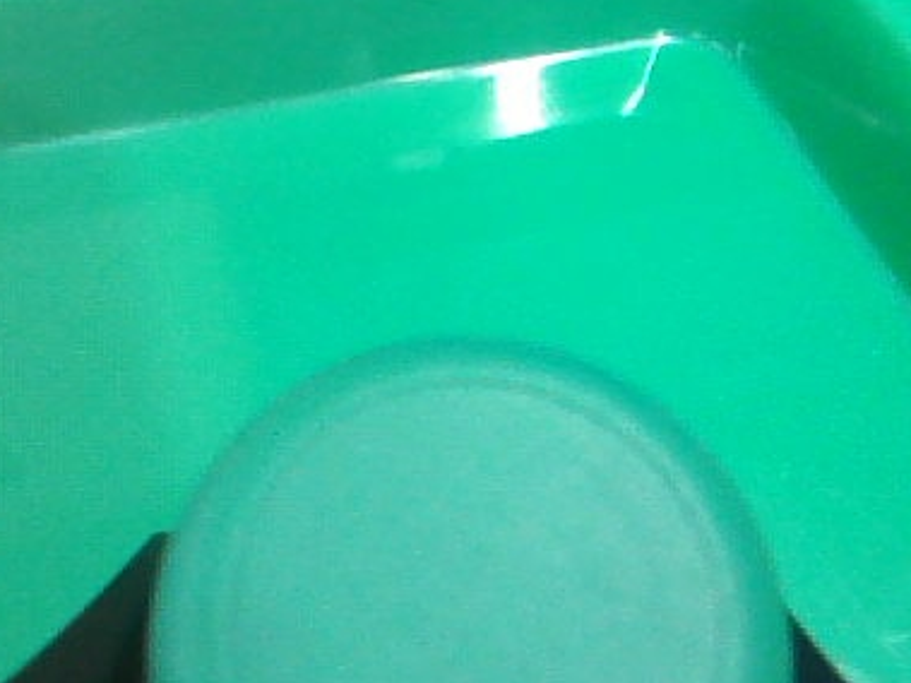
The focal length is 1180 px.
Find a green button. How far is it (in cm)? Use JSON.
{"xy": [472, 664], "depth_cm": 6.7}
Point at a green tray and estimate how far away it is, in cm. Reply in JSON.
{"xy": [49, 203], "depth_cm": 21.5}
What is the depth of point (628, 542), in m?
0.07
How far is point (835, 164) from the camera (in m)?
0.22
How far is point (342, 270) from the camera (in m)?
0.21
